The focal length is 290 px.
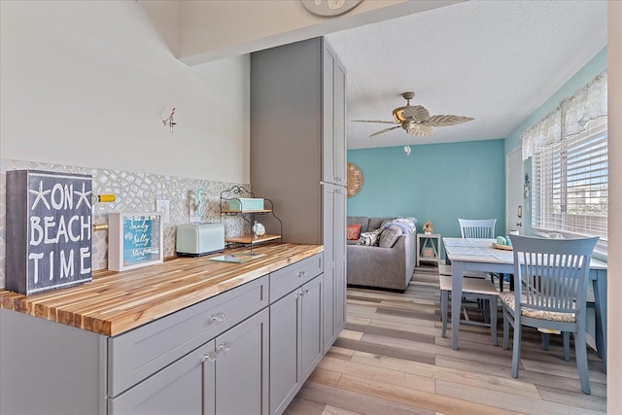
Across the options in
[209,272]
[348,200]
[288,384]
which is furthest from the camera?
[348,200]

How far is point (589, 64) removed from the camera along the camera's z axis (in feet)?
8.27

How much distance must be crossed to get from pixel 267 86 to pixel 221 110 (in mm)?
457

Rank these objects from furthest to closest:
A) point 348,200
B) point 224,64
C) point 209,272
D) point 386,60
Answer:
1. point 348,200
2. point 386,60
3. point 224,64
4. point 209,272

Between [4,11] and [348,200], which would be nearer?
[4,11]

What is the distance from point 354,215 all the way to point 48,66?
19.1 ft

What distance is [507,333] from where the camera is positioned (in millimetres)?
2373

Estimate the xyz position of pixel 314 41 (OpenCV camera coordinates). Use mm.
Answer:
(25, -1198, 2111)

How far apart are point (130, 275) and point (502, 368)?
8.04 feet

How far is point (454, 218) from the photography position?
580cm

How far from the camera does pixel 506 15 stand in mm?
1921

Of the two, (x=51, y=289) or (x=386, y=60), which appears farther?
(x=386, y=60)

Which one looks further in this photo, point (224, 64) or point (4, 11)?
point (224, 64)

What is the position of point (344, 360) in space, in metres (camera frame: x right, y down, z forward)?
(0.25, 1.14, 2.19)

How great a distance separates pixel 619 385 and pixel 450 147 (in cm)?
546

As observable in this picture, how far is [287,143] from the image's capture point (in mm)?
2170

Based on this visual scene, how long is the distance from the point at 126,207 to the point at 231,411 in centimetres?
99

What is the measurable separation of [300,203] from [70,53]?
4.72 ft

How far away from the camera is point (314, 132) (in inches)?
82.0

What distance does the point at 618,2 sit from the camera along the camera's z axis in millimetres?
935

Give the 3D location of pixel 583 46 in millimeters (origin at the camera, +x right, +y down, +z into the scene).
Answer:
(2147, -1271, 2307)

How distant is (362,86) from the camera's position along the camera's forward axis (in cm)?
310

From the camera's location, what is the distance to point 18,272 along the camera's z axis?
928 millimetres
